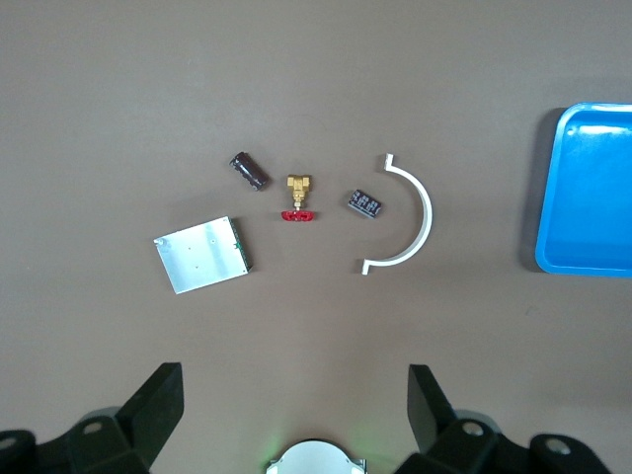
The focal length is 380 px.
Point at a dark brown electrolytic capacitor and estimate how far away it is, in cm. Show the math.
Position in the image: (242, 162)
Edges: (236, 155), (264, 185)
Apparent size = √((264 - 236)² + (185 - 155)²) = 41 px
Physical size ≈ 6.3 cm
Depth = focal length × physical size / apparent size = 380 × 6.3 / 41 = 58.4 cm
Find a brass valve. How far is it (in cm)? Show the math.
Position in the image: (297, 183)
Edges: (298, 176), (298, 209)
Apparent size = 209 - 176 = 33 px
Physical size ≈ 5.3 cm
Depth = focal length × physical size / apparent size = 380 × 5.3 / 33 = 61.0 cm
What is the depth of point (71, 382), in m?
0.718
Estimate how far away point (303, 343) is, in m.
0.687
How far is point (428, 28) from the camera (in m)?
0.572
